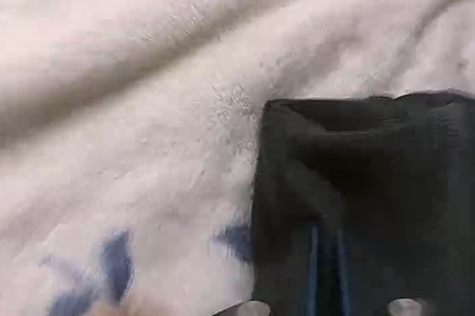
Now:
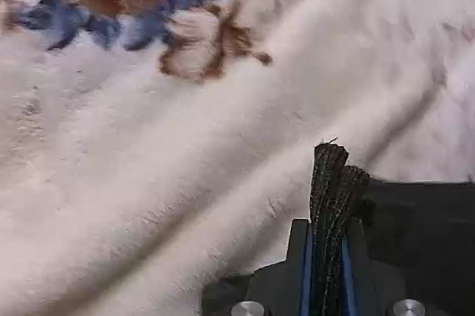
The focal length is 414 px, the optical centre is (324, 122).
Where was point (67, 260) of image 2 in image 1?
[83, 46]
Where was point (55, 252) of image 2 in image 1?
[70, 35]
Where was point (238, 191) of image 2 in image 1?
[298, 4]
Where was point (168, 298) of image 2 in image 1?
[203, 106]
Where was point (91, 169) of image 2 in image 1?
out of view
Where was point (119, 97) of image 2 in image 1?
out of view
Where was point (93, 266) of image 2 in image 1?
[115, 56]
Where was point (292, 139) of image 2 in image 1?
out of view
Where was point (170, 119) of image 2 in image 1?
out of view
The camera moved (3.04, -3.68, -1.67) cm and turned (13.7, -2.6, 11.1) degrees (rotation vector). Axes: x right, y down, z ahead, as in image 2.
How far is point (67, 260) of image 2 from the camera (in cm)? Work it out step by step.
In image 1: (83, 46)
Lens distortion: too large to triangulate
Depth by eye ≈ 13.5 cm
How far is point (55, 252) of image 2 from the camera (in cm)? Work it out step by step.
In image 1: (70, 35)
Lens distortion: too large to triangulate
Depth by eye ≈ 13.4 cm
